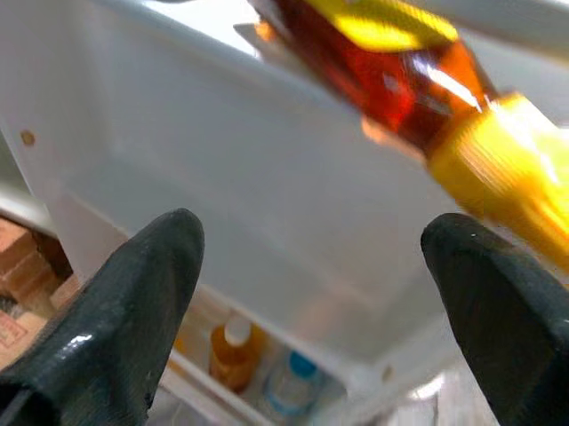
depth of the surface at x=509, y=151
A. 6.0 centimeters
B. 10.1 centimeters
B
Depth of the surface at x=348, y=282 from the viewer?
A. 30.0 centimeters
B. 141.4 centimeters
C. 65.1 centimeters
A
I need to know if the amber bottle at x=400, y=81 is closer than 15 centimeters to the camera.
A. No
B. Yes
B
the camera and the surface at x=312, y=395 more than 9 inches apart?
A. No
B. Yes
B
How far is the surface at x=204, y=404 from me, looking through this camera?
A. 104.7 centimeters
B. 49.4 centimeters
B
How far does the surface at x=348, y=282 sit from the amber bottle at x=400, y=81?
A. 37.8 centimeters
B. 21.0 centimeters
B
